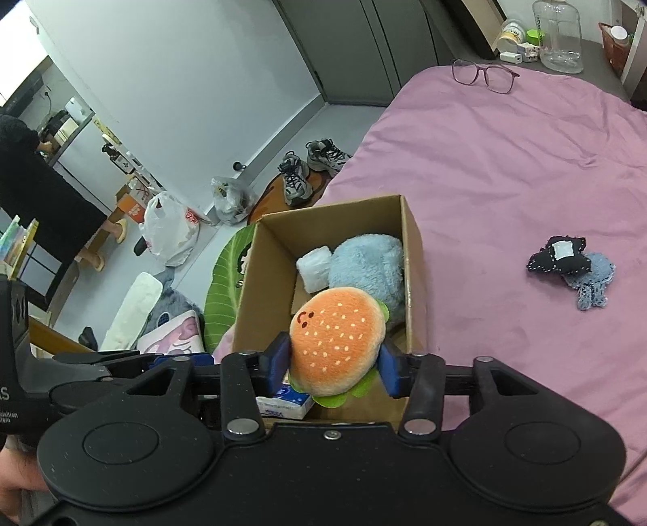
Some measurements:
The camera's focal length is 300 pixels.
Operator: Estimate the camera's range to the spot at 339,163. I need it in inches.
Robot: 42.4 in
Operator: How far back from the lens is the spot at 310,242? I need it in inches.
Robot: 13.2 in
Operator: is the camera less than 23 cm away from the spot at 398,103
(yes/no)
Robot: no
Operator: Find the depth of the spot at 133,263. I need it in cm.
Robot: 146.1 cm
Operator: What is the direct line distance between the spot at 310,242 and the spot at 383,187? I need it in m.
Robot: 0.136 m
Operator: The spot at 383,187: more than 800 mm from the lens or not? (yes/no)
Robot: no
